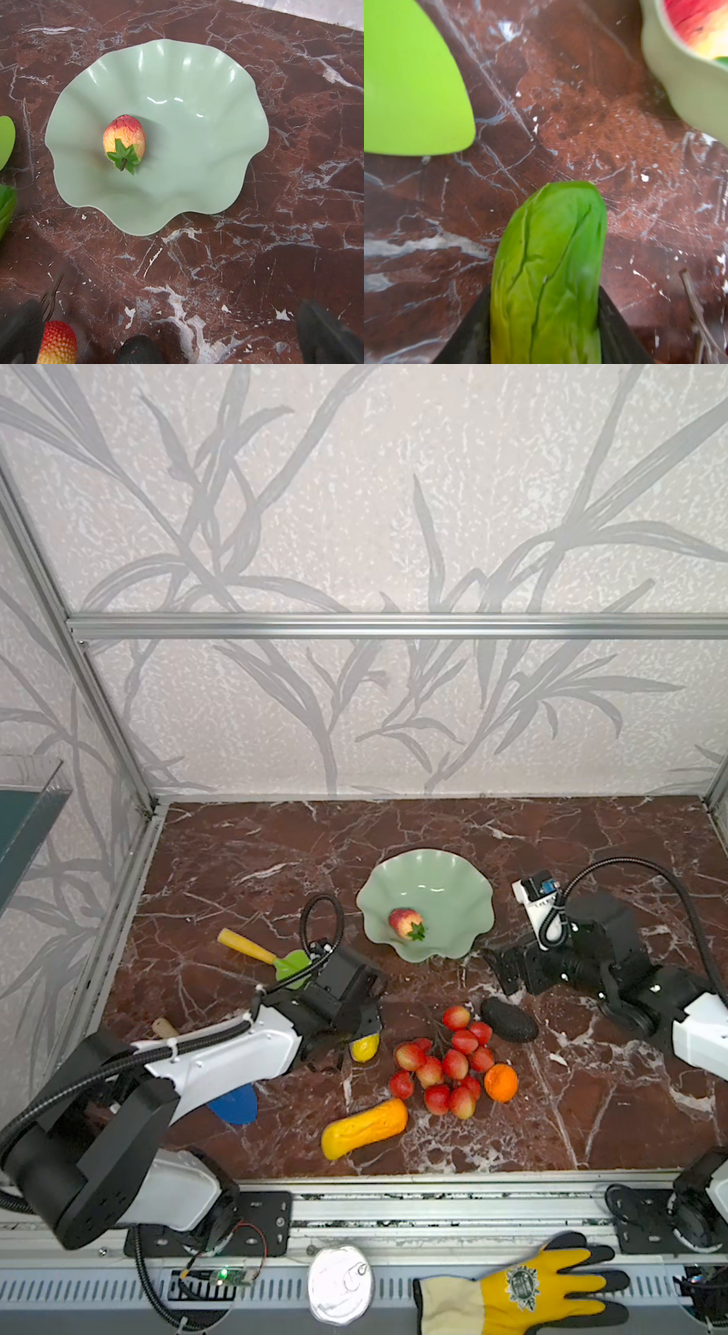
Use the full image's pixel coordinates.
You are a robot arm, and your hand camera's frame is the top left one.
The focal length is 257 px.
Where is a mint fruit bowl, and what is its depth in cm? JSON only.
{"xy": [186, 94], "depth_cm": 33.1}
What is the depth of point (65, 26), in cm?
46.3
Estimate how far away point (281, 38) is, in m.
0.393
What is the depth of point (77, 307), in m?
0.251
